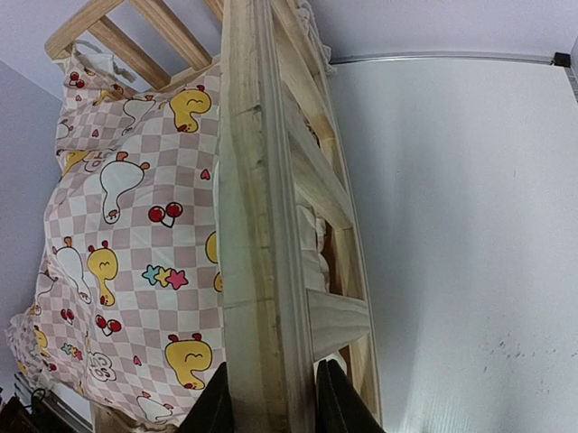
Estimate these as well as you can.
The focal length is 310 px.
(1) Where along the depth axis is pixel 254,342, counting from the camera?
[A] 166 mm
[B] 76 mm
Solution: B
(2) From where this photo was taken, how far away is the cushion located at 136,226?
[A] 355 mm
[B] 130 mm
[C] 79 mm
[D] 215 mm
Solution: D
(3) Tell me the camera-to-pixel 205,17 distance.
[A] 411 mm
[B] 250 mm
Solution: A
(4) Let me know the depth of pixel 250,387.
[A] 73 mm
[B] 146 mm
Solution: A
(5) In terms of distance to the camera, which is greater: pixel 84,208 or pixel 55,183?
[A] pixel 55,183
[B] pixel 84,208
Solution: A
